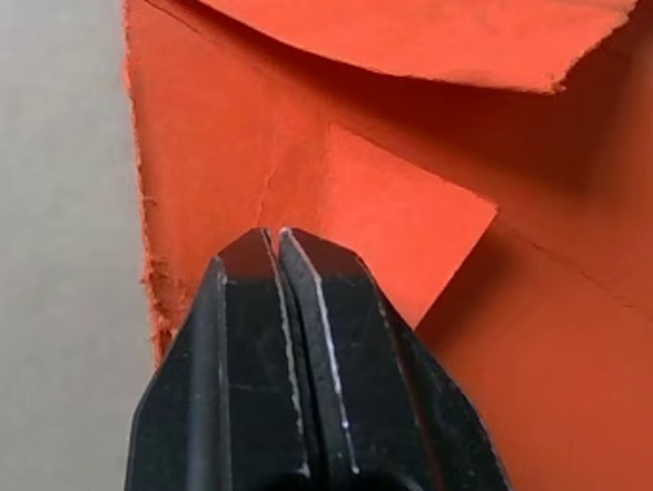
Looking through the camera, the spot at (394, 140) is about 11.4 centimetres away.
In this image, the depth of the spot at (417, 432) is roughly 6.3 centimetres.
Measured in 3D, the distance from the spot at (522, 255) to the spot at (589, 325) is 1.2 centimetres.
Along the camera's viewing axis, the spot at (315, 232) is 10.3 centimetres out.
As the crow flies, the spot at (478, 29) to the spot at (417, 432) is 7.3 centimetres.
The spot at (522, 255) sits 10.9 centimetres from the camera.
